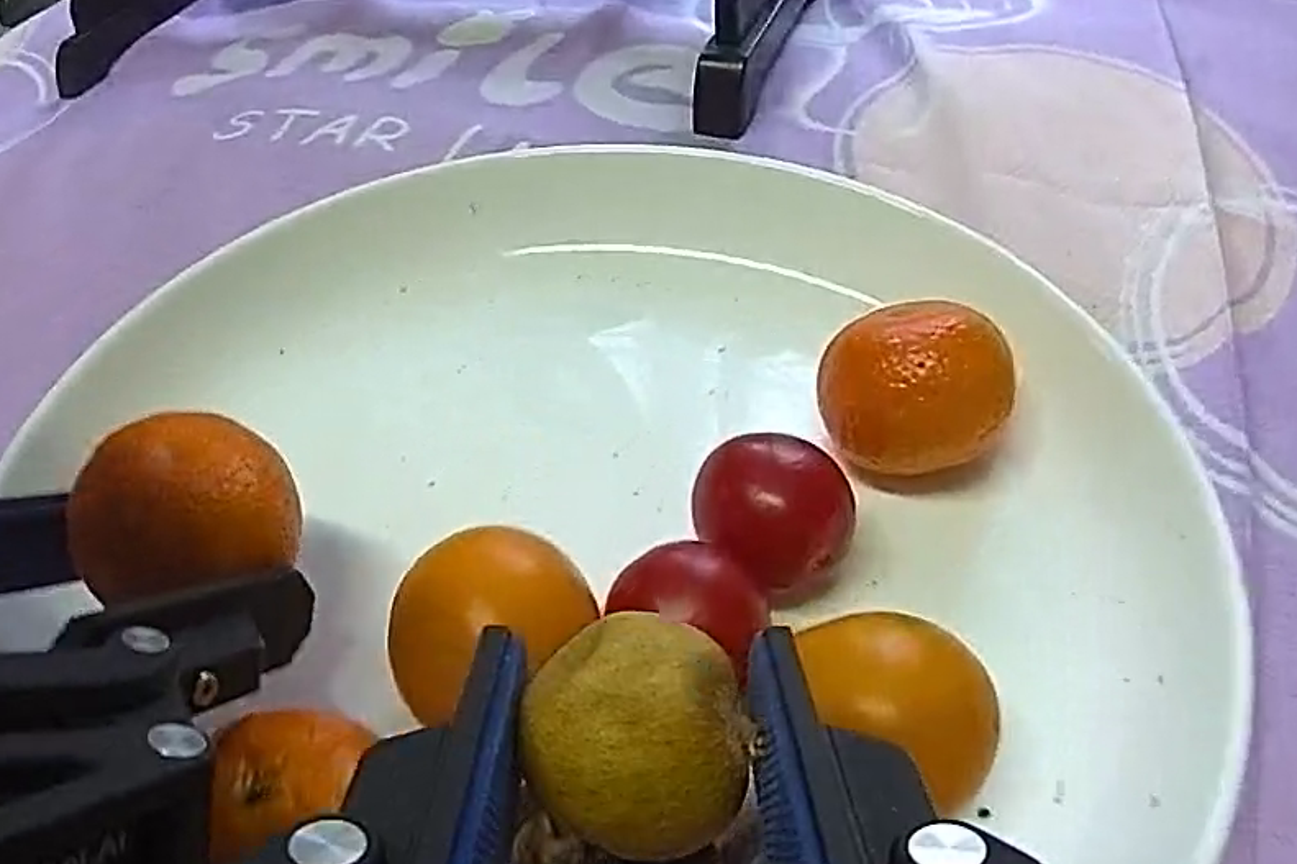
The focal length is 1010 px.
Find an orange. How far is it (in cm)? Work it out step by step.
Position in the image: (910, 384)
Edge pixels: (818, 404), (1014, 372)
Apparent size = √((1014 − 818)² + (404 − 372)²) = 199 px
True size ≈ 4.2 cm
Distance = focal length × true size ÷ apparent size = 1010 × 4.2 ÷ 199 = 21.3 cm
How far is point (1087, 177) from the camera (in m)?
0.287
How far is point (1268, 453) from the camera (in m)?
0.208
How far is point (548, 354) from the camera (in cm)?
24.9
